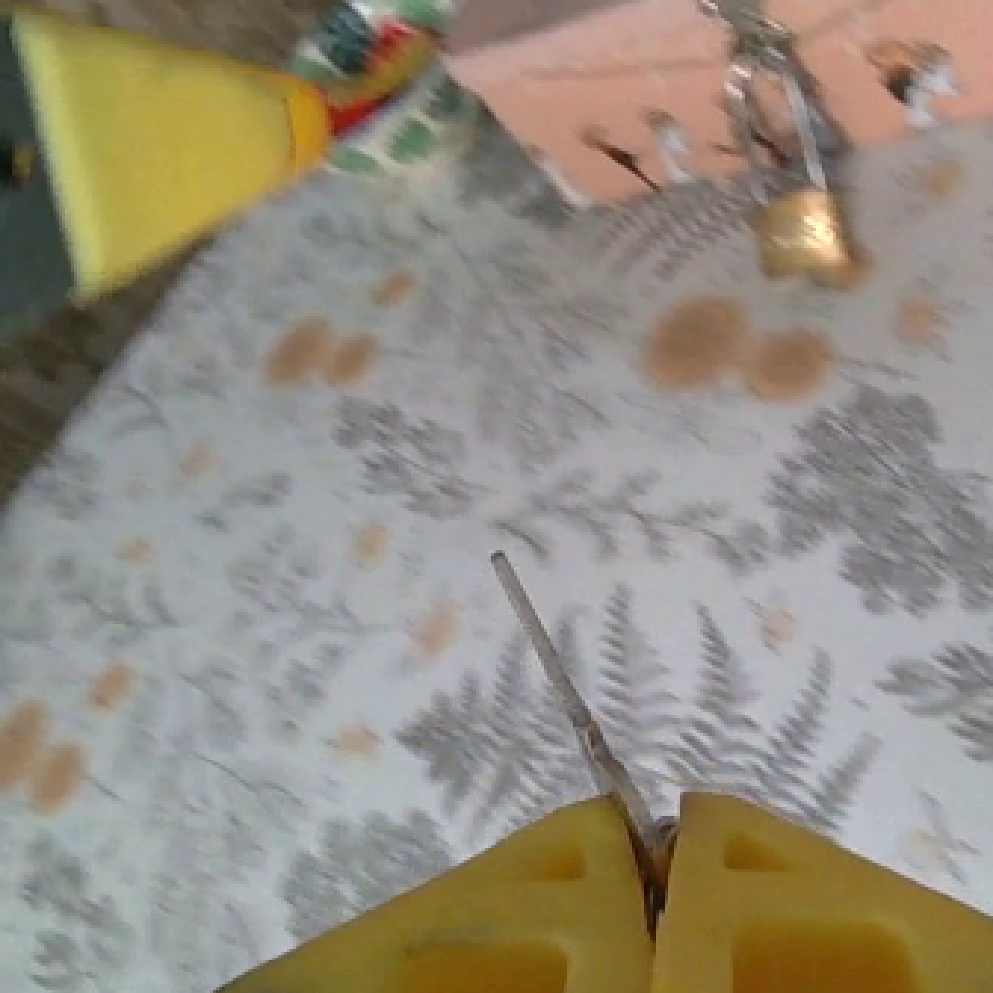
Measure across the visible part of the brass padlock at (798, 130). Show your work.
Real size ≈ 3.4 cm
Edges: (739, 144), (832, 123)
Apparent size = √((832 − 739)² + (144 − 123)²) = 95 px
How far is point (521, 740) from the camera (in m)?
0.34
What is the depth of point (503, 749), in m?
0.35
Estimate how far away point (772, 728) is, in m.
0.30
